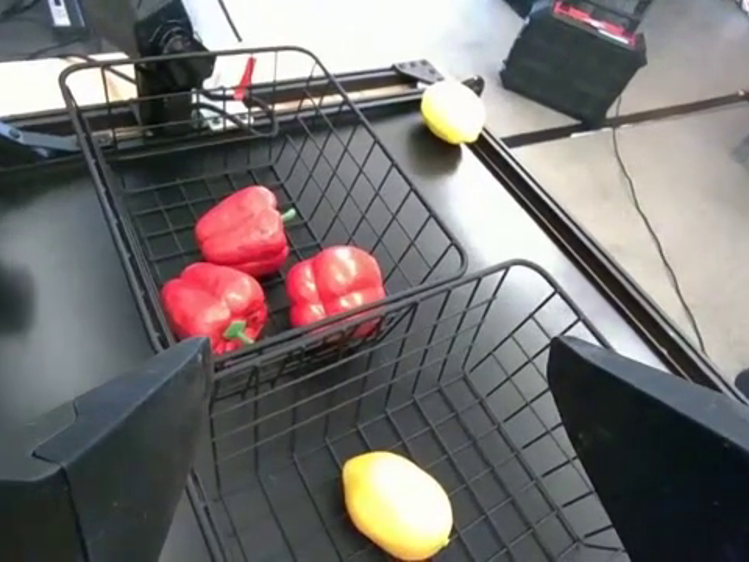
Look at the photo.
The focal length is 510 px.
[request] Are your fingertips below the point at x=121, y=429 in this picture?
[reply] No.
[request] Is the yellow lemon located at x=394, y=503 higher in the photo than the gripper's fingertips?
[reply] No.
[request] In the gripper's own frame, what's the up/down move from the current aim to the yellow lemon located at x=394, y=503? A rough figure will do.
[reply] Go 191 millimetres down.
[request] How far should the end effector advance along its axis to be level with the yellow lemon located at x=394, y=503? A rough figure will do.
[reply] Estimated 158 millimetres.
